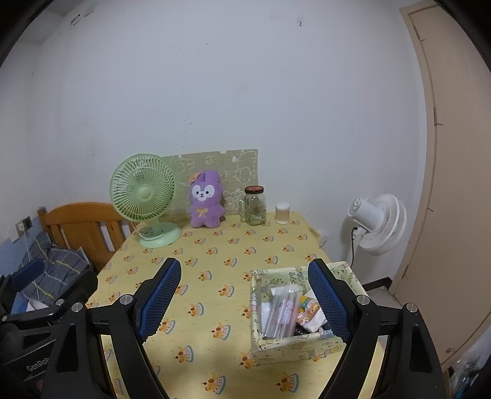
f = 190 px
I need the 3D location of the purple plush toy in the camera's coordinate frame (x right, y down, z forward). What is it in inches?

(-5.7, -2.3, 27.6)

